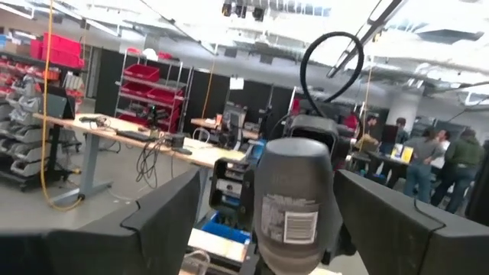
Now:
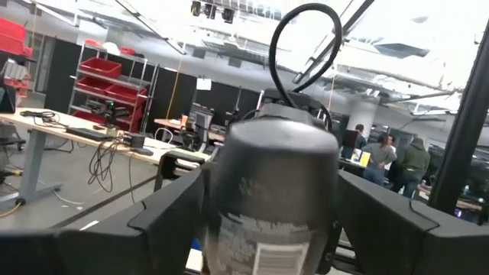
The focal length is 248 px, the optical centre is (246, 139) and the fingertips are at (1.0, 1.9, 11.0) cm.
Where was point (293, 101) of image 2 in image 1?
[322, 112]
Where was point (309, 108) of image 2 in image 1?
[339, 116]
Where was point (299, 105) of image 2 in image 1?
[328, 114]
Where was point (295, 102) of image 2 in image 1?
[325, 113]
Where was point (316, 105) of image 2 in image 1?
[345, 114]
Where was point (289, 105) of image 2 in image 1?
[319, 115]
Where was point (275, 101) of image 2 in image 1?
[307, 112]
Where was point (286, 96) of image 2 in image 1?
[317, 108]
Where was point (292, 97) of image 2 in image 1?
[322, 109]
